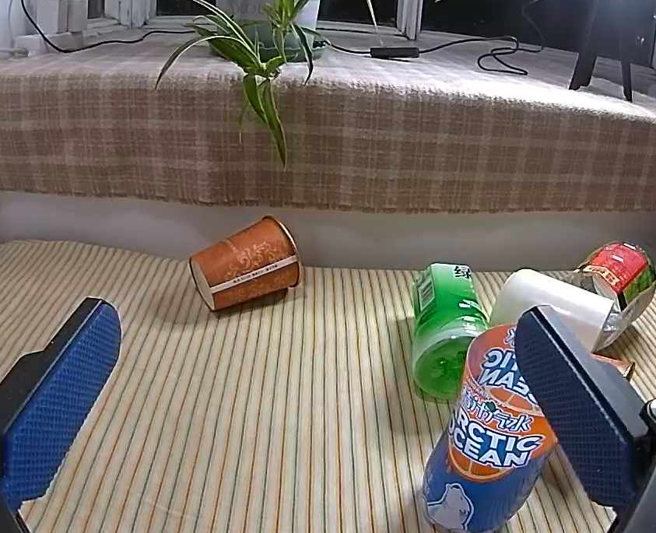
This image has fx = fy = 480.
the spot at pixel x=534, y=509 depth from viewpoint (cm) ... 27.6
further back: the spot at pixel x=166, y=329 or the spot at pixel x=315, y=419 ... spot at pixel x=166, y=329
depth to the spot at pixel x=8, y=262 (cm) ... 45.3
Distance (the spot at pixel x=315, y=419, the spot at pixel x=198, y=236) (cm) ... 26.4
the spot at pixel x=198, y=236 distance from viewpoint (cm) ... 51.7
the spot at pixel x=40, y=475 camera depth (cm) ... 7.4
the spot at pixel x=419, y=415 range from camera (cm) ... 35.5
